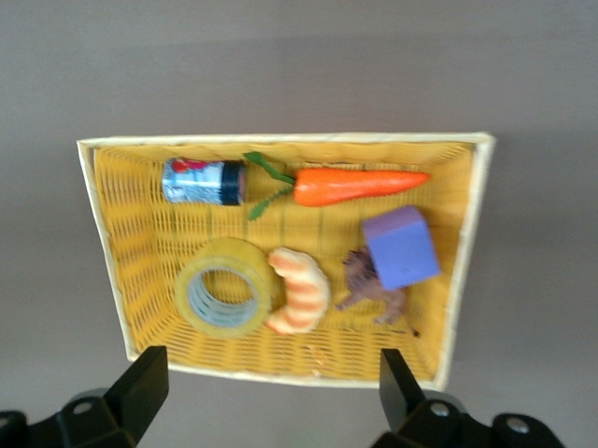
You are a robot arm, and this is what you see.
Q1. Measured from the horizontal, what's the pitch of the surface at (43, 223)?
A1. Approximately 0°

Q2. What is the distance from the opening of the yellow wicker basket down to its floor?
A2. Approximately 0.065 m

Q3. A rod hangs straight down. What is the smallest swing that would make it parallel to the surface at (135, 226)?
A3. Approximately 24°

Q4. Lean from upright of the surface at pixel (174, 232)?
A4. Approximately 89°

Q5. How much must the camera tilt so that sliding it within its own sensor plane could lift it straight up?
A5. Approximately 69°

